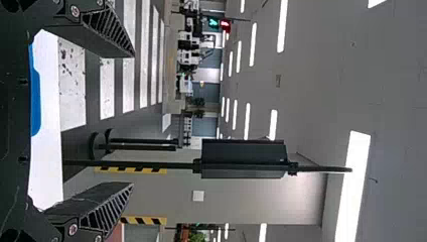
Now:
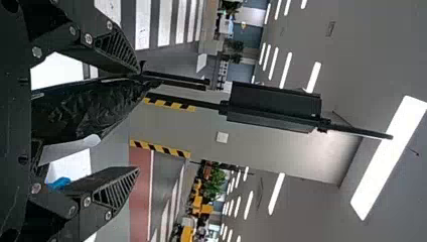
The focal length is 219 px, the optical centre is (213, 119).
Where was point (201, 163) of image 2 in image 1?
[177, 228]
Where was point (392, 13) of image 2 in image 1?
[322, 67]
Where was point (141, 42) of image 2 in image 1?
[106, 112]
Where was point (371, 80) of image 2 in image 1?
[321, 121]
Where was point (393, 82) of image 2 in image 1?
[339, 120]
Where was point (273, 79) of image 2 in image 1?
[237, 128]
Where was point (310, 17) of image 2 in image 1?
[259, 73]
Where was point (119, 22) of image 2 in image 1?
[84, 96]
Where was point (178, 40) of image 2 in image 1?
[142, 104]
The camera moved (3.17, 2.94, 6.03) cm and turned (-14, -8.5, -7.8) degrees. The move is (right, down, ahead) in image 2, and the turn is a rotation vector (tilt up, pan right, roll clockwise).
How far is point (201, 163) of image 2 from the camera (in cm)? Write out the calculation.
Same point in image 1: (177, 228)
Lens distortion: small
Without the rotation = (177, 228) rotated by (14, 8.5, 7.8) degrees = (202, 163)
Shift in x = 202 − 201 = 1 px, too small to triangulate
Depth by eye ≈ 906.5 cm
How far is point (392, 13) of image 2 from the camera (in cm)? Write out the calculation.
Same point in image 1: (322, 67)
Lens distortion: small
Without the rotation = (322, 67) rotated by (14, 8.5, 7.8) degrees = (391, 19)
Shift in y = 19 − 13 = 6 px, too small to triangulate
Depth by eye ≈ 222.5 cm
